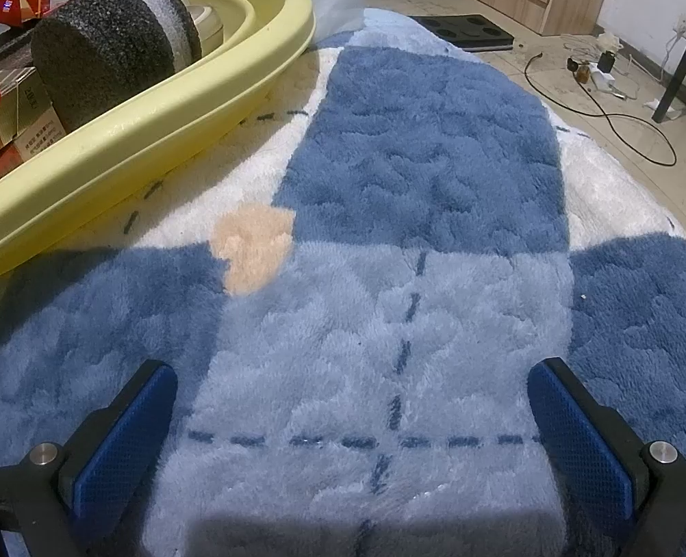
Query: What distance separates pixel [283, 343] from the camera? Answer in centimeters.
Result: I'd estimate 10.2 cm.
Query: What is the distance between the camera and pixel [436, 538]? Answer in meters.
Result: It's roughly 0.074 m from the lens.
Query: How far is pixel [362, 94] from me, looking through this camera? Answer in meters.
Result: 0.161 m or so.
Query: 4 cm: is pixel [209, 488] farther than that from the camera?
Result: Yes.
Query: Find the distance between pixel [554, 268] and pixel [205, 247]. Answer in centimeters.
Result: That's roughly 10.0 cm.
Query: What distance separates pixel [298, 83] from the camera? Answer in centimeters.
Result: Maybe 16.4 cm.
